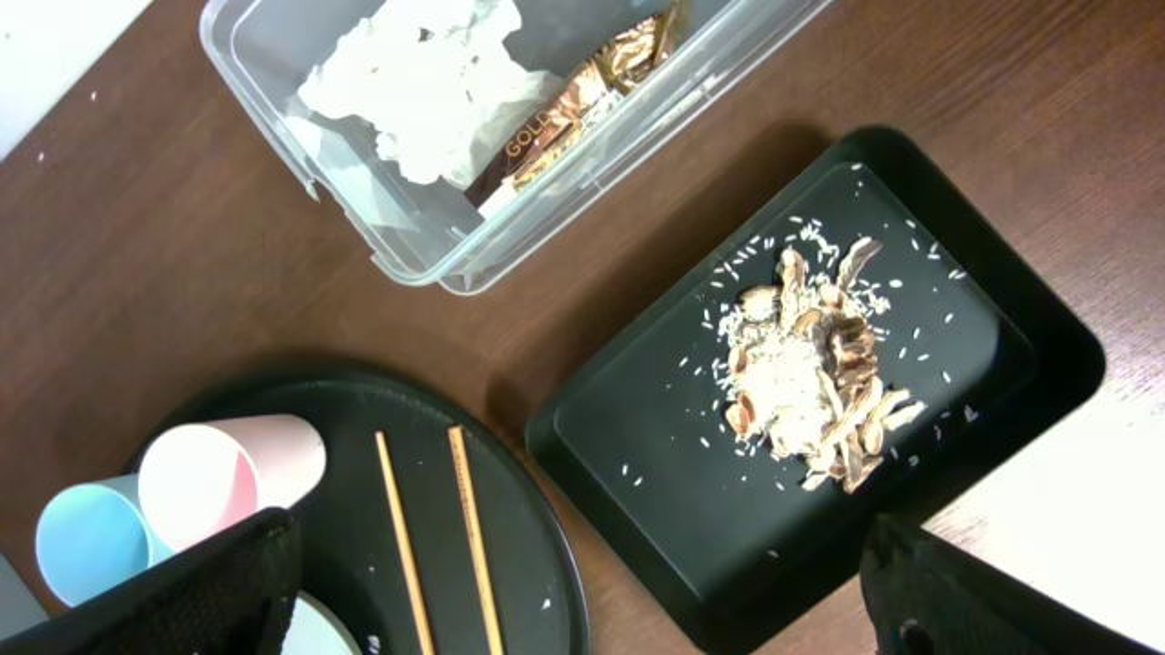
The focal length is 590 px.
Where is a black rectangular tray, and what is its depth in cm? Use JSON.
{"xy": [738, 544], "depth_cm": 36.9}
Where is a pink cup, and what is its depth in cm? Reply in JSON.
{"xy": [237, 466], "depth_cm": 35.2}
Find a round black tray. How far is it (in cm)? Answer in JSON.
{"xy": [354, 401], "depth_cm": 39.9}
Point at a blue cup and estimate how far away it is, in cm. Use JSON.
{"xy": [99, 544], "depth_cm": 37.1}
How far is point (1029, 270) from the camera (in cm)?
30.3
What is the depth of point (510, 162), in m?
0.34
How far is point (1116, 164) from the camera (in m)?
0.33
